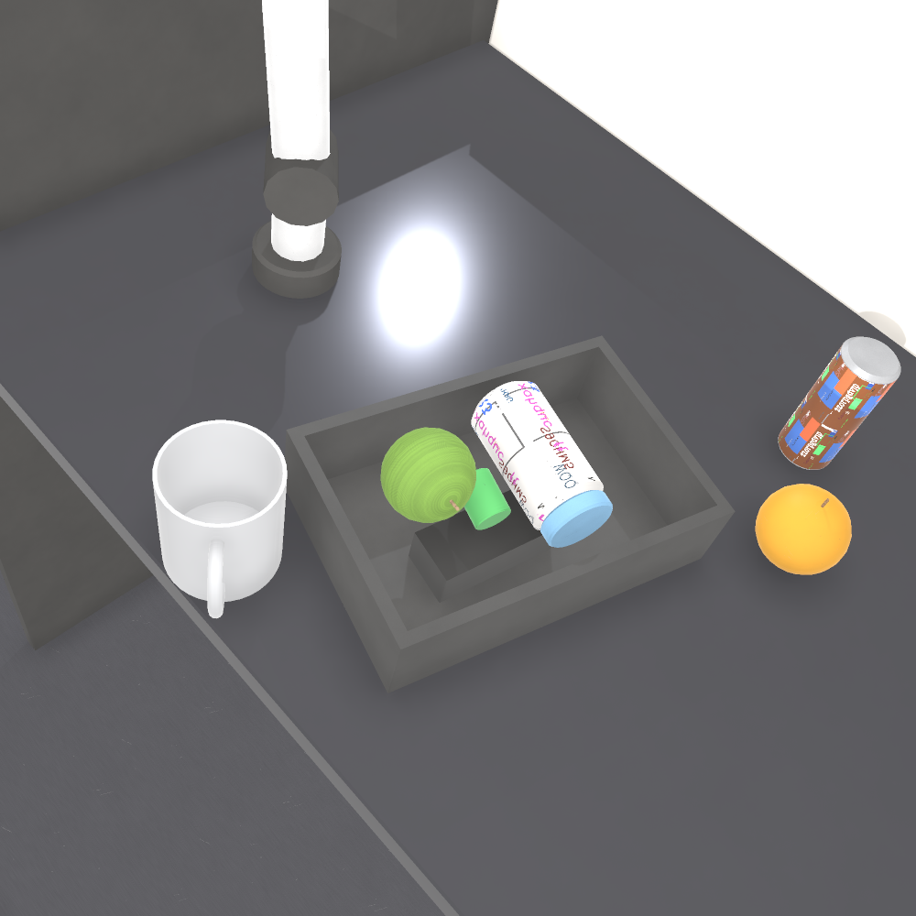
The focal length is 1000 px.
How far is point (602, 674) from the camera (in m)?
0.774
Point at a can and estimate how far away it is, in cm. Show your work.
Pixel: (839, 402)
Edge pixels: (789, 460), (884, 344)
Apparent size = sqrt((884 - 789)^2 + (460 - 344)^2) = 150 px
True size ≈ 13.7 cm
Depth = focal length * true size / apparent size = 1000 * 13.7 / 150 = 91.3 cm
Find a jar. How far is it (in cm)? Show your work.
Pixel: (541, 463)
Edge pixels: (496, 389), (586, 535)
Apparent size = sqrt((586 - 496)^2 + (535 - 389)^2) = 172 px
True size ≈ 13.6 cm
Depth = focal length * true size / apparent size = 1000 * 13.6 / 172 = 79.1 cm
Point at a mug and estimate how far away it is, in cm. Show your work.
Pixel: (220, 492)
Edge pixels: (212, 420), (235, 599)
Apparent size = sqrt((235 - 212)^2 + (599 - 420)^2) = 180 px
True size ≈ 13.7 cm
Depth = focal length * true size / apparent size = 1000 * 13.7 / 180 = 76.1 cm
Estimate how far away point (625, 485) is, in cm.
88.4
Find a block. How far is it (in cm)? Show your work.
Pixel: (474, 550)
Edge pixels: (420, 571), (528, 518)
Apparent size = sqrt((528 - 420)^2 + (571 - 518)^2) = 120 px
True size ≈ 9.6 cm
Depth = focal length * true size / apparent size = 1000 * 9.6 / 120 = 80.0 cm
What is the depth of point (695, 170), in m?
1.166
